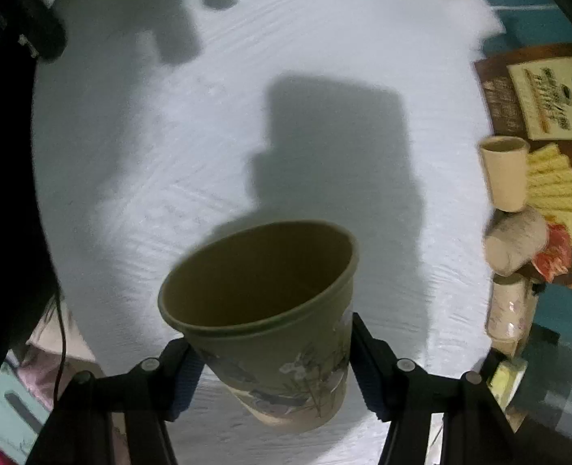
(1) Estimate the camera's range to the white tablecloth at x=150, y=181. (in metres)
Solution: 0.115
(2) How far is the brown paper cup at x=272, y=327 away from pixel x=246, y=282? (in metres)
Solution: 0.060
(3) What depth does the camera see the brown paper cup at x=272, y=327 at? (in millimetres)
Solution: 55
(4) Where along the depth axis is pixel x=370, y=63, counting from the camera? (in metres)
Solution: 0.158
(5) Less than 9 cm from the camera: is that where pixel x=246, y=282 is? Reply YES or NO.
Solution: NO.
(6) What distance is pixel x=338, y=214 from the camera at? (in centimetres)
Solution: 15.6
